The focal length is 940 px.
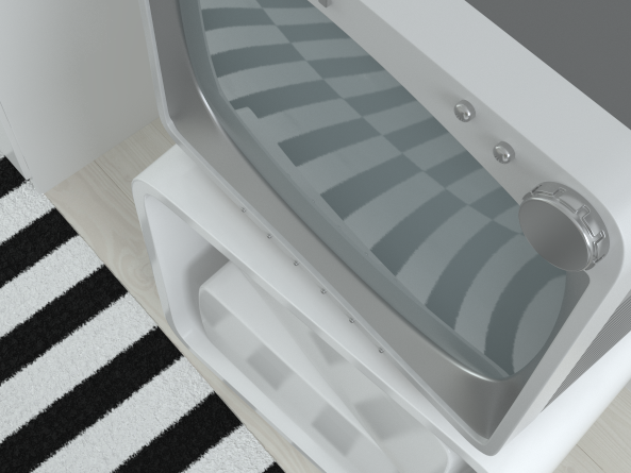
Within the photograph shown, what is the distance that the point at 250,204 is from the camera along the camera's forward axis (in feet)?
2.67

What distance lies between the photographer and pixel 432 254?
24.4 inches

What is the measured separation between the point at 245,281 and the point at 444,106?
602 mm

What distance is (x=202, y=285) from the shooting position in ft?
3.47

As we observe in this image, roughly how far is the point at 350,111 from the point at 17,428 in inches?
32.8

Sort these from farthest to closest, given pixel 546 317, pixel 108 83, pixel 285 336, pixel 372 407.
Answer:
1. pixel 108 83
2. pixel 285 336
3. pixel 372 407
4. pixel 546 317

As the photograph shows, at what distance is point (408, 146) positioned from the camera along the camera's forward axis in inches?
22.3

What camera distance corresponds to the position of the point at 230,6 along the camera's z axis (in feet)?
2.11

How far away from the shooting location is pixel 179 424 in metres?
1.24

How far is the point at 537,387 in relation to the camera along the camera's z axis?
0.59 metres

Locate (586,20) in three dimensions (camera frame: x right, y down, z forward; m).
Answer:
(0.13, -0.11, 0.48)

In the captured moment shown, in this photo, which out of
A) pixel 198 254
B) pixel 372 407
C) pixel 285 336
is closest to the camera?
pixel 372 407

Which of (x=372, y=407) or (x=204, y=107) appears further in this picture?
(x=372, y=407)

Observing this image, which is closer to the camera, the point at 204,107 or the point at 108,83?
the point at 204,107

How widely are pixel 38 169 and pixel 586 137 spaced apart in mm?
1064

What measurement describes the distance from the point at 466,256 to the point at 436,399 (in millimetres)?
180

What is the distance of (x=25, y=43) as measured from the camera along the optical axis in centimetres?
117

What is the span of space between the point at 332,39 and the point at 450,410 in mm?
312

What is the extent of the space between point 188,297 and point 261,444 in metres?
0.23

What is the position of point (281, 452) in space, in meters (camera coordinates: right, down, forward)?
(-0.04, 0.28, 1.23)

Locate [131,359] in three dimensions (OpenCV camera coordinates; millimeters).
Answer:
(-254, 170, 1285)

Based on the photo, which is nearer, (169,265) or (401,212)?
(401,212)

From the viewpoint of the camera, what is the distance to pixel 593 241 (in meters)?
0.44
